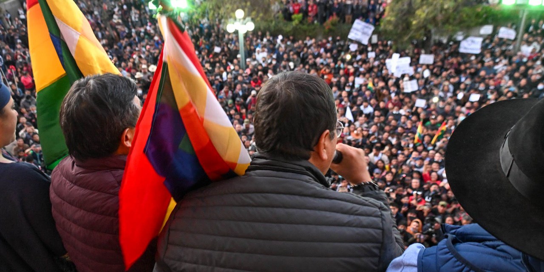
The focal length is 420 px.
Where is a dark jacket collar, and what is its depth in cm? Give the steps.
Position in the image: (286, 166)
Edges: (251, 161), (330, 184)
Size in pixels = sqrt((330 - 251)**2 + (184 - 161)**2) = 82 px
Actual size ~ 18.0 cm
Distance = focal length * actual size / size in pixels = 420 * 18.0 / 82 = 92.2 cm
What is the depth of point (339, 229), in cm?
83.5
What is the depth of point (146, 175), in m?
0.944
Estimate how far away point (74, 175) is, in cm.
107.4
